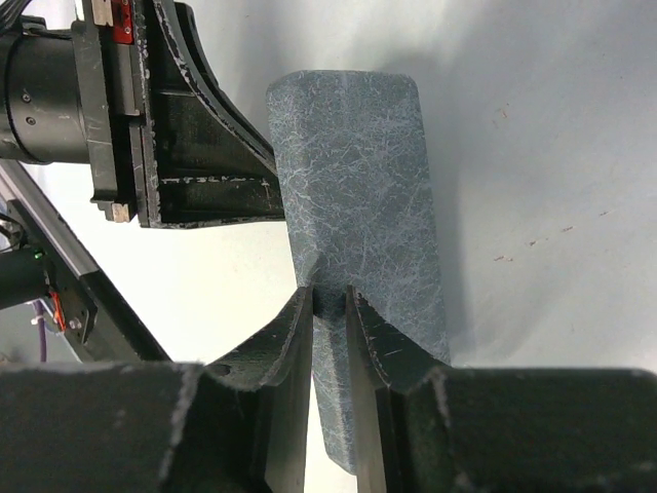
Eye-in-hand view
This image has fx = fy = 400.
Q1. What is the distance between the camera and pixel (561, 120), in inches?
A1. 6.7 inches.

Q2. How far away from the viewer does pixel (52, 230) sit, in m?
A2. 0.479 meters.

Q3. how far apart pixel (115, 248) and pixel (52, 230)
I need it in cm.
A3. 14.1 centimeters.

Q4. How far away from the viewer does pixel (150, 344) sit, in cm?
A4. 42.2 centimeters.

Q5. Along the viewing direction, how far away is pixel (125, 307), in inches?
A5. 17.3 inches.

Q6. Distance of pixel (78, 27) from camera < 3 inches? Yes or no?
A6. No.

